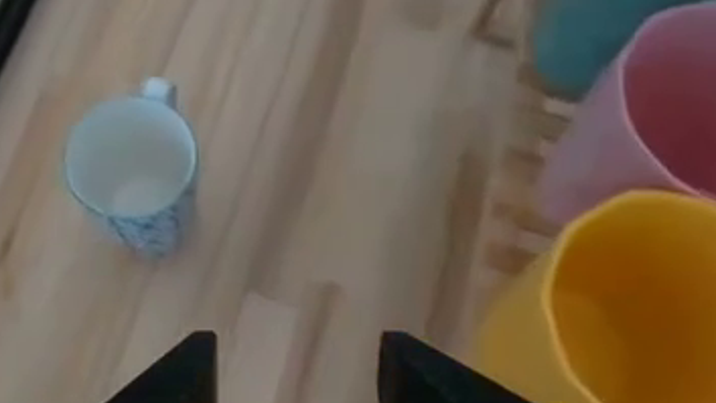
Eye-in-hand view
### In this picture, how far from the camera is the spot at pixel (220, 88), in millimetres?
I'd say 539 millimetres.

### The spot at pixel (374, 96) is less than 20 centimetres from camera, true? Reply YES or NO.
NO

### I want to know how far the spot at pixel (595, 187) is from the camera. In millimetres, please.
The depth is 295 millimetres.

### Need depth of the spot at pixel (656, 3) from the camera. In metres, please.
It's 0.295 metres away.

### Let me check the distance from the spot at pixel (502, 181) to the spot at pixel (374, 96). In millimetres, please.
Somewhere around 227 millimetres.

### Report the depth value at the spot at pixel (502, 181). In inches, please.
13.9 inches.

